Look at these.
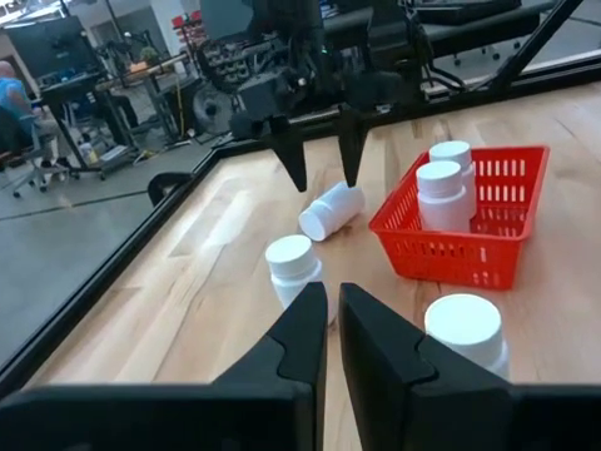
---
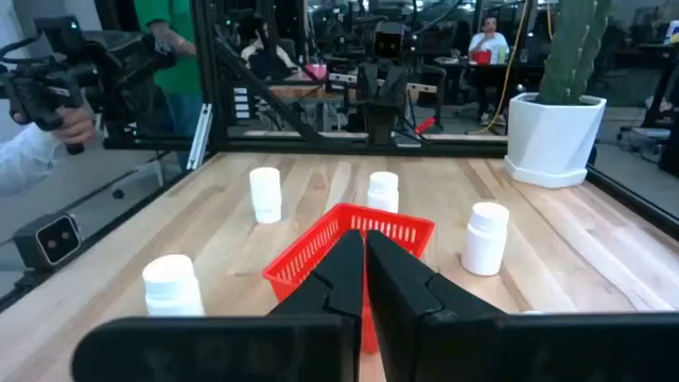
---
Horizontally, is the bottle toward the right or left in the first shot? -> right
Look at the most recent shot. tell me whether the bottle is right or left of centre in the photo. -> left
